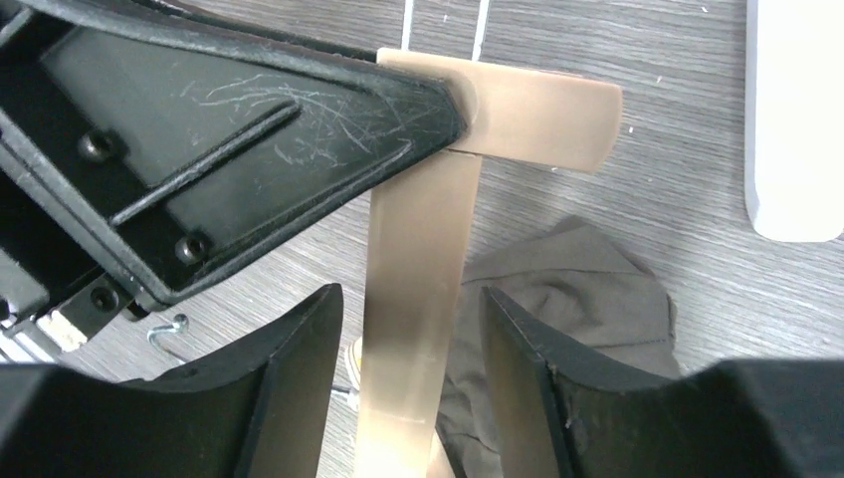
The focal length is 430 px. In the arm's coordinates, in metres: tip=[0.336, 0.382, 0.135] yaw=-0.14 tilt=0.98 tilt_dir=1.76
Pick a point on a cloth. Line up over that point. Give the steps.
Cloth: at (578, 283)
Going straight down, the gripper lands at: (408, 296)
Gap right in the image ≈ 0.046 m
Gap up in the image ≈ -0.002 m
Image right, in the arm's axes = (cos(yaw), sin(yaw)) = (cos(-0.14), sin(-0.14)) = (0.990, -0.140)
Image up, in the arm's axes = (-sin(yaw), cos(yaw)) = (0.140, 0.990)
Move = gap right · image right + gap up · image up = 0.046 · (0.990, -0.140) + (-0.002) · (0.140, 0.990) = (0.045, -0.008) m
Goal = tip + move = (0.336, 0.382) + (0.045, -0.008) = (0.381, 0.374) m
Length of the move = √(0.045² + (-0.008)²) = 0.046 m
Already lined up (within 0.02 m)? 0.046 ≥ 0.02, so no
